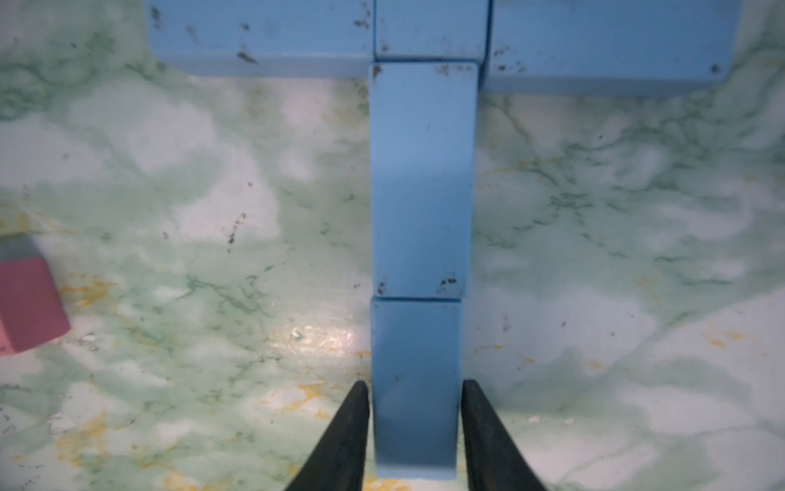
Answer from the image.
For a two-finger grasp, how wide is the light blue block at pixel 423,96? around 2.8 centimetres
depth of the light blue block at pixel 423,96 around 7.3 centimetres
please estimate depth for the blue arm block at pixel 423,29 around 7.2 centimetres
